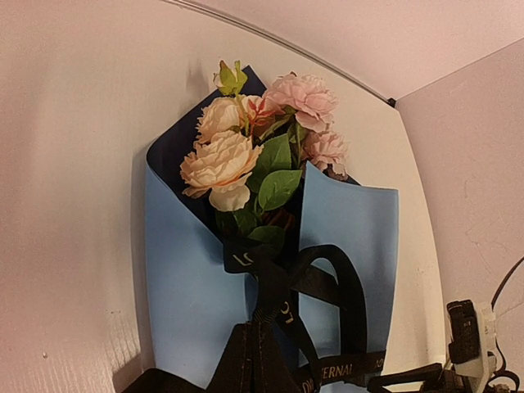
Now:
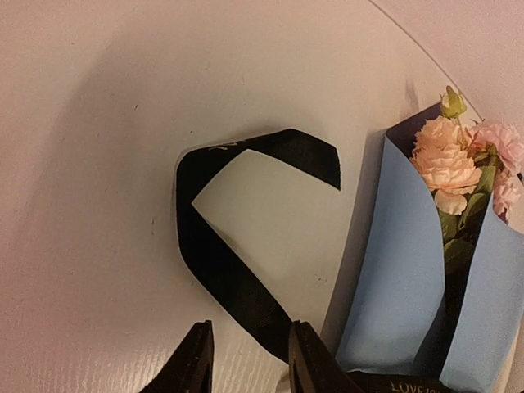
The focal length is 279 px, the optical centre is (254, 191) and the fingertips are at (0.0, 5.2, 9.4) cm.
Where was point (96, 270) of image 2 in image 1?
out of view
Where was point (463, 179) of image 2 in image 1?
[234, 170]
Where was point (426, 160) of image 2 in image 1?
[189, 164]
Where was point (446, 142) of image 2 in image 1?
[215, 131]
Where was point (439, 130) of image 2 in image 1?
[209, 119]
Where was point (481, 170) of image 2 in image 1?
[262, 148]
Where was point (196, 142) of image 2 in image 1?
out of view
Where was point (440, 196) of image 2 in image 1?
[216, 194]
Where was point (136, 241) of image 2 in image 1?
out of view
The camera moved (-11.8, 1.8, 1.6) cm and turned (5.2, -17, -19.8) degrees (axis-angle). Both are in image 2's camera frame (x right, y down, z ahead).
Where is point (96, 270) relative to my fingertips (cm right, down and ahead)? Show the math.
In image 1: out of view, so can't triangulate
Depth: about 12.0 cm
Right of the camera: about -7.9 cm
Down from the camera: about 4.0 cm
From the fingertips = (right, down, depth) - fingertips = (-7.9, 4.0, 12.0) - (0.0, 5.2, 9.4) = (-7.9, -1.2, 2.6) cm
Between the fingers? no
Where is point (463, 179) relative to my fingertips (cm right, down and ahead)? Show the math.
In image 1: (234, 170)
Lens distortion: too large to triangulate
Depth: about 17.6 cm
Right of the camera: about 16.3 cm
Down from the camera: about -0.9 cm
From the fingertips = (right, down, depth) - fingertips = (16.3, -0.9, 17.6) - (0.0, 5.2, 9.4) = (16.3, -6.1, 8.2) cm
Between the fingers? no
